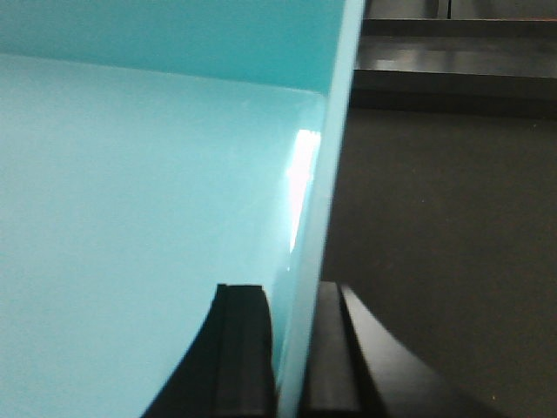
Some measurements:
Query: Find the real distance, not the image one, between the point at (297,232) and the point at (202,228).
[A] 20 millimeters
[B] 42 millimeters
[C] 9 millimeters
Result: [B]
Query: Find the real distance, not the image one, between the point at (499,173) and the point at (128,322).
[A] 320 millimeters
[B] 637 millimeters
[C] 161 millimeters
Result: [B]
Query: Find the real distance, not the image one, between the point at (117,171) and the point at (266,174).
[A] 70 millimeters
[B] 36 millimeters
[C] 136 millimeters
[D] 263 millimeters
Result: [A]
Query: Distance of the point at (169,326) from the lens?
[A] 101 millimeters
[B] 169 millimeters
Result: [B]
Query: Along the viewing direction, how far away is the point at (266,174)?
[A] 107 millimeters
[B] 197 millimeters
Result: [B]
